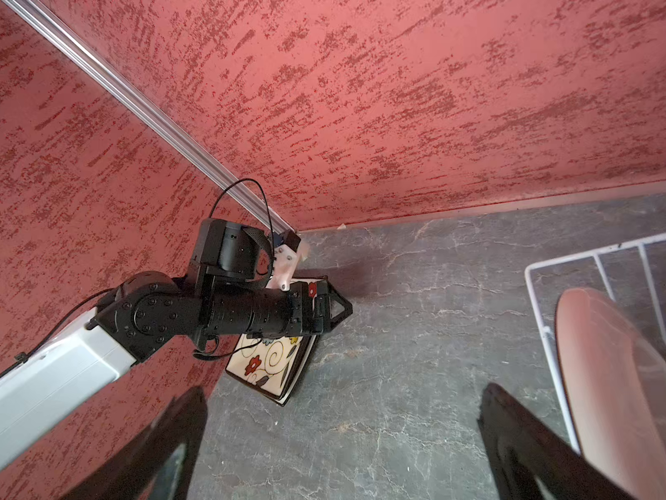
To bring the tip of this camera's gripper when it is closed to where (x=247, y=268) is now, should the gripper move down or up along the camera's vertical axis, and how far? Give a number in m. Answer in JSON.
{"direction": "up", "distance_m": 0.028}

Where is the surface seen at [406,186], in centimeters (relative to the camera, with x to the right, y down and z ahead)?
(13.4, -10.8, 50.7)

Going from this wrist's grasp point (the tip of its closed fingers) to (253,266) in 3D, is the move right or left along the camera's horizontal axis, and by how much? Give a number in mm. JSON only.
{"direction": "left", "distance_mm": 96}

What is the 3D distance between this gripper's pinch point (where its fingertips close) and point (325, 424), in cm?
38.8

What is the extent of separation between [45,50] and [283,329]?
2.189ft

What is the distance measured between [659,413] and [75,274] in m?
0.776

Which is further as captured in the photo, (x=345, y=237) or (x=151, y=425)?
(x=345, y=237)

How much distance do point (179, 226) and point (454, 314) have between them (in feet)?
2.041

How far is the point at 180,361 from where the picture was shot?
26.42 inches

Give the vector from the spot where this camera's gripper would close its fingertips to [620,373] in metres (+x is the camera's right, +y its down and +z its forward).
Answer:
(0.143, 0.009, 0.043)

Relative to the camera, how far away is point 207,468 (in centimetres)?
53.9

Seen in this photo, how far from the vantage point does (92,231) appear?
56.8 centimetres

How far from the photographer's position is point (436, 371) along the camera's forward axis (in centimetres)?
36.5

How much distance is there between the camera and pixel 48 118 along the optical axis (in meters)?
0.529

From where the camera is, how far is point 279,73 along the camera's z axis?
41.5 centimetres

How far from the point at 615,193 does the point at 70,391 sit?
0.609 metres

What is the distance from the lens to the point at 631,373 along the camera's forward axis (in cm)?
14.1

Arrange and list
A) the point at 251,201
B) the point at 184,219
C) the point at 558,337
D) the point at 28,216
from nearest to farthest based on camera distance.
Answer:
the point at 558,337, the point at 28,216, the point at 184,219, the point at 251,201

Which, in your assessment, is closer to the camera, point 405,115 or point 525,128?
point 525,128

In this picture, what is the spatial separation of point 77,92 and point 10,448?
59.7 cm

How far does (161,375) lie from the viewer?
0.644 m

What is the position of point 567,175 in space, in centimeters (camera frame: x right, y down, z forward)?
(31.7, -9.4, 37.0)

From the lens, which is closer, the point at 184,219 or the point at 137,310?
the point at 137,310

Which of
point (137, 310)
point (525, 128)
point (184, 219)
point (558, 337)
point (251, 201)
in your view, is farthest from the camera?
point (251, 201)

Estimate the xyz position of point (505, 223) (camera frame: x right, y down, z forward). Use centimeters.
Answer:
(25.7, -3.7, 41.0)

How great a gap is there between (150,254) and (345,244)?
0.435 m

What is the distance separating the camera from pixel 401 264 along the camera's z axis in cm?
49.9
